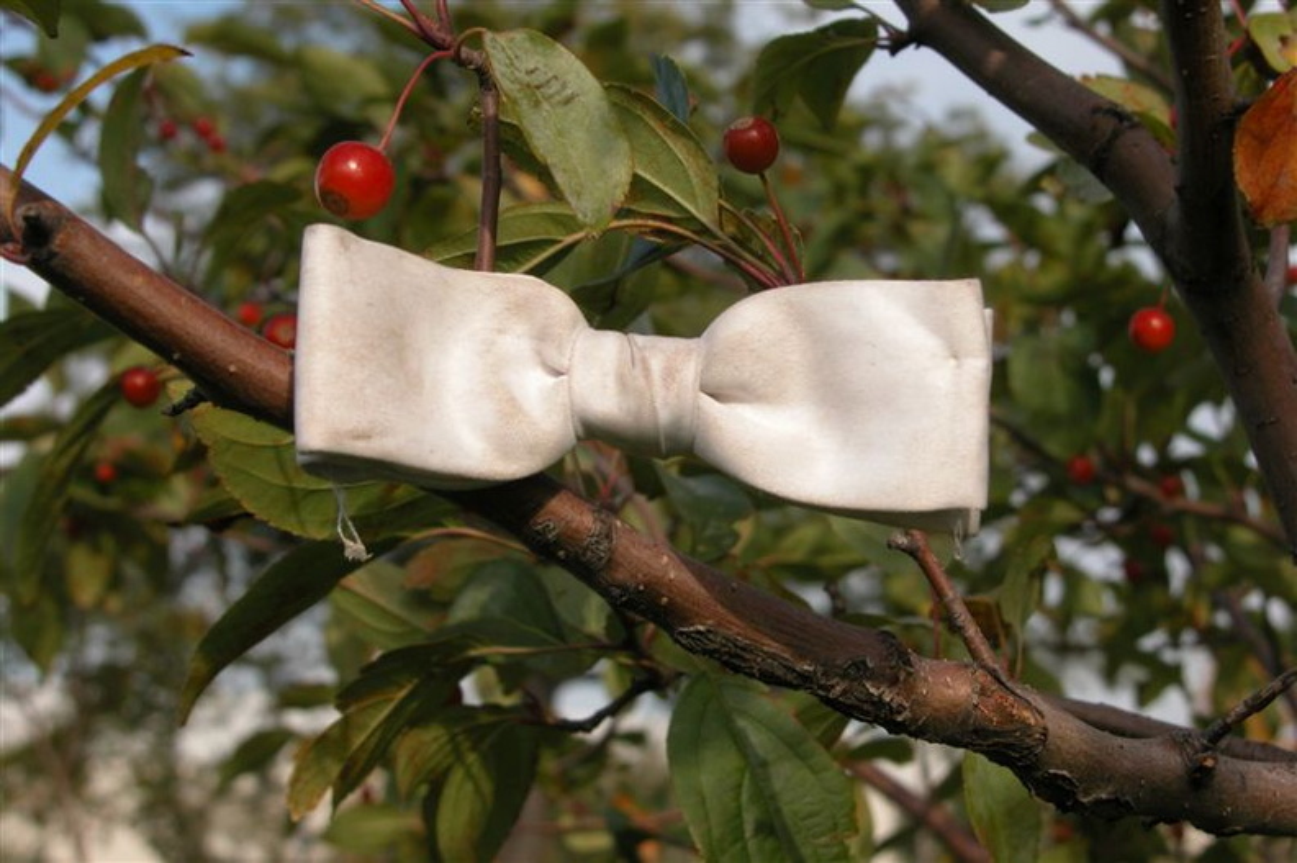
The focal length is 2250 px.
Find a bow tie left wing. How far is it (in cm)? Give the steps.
Pixel: (428, 369)
Edges: (300, 326), (569, 418)
Apparent size = √((569 − 300)² + (418 − 326)²) = 284 px
Physical size ≈ 4.3 cm
Distance from the camera = focal length × physical size / apparent size = 2250 × 4.3 / 284 = 34.1 cm
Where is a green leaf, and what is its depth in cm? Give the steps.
Pixel: (292, 487)
Edges: (194, 428), (426, 523)
Apparent size = √((426 − 194)² + (523 − 428)²) = 251 px
Physical size ≈ 4.8 cm
Distance from the camera = focal length × physical size / apparent size = 2250 × 4.8 / 251 = 43.0 cm
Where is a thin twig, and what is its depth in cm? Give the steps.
Pixel: (488, 176)
Edges: (487, 271), (490, 77)
Apparent size = √((490 − 487)² + (271 − 77)²) = 194 px
Physical size ≈ 3.1 cm
Distance from the camera = focal length × physical size / apparent size = 2250 × 3.1 / 194 = 36.0 cm
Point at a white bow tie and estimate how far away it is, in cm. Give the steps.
Pixel: (654, 397)
Edges: (300, 357), (983, 411)
Apparent size = √((983 − 300)² + (411 − 357)²) = 685 px
Physical size ≈ 10.7 cm
Distance from the camera = focal length × physical size / apparent size = 2250 × 10.7 / 685 = 35.1 cm
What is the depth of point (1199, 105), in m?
0.41
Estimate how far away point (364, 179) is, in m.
0.39
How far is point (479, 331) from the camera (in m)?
0.35
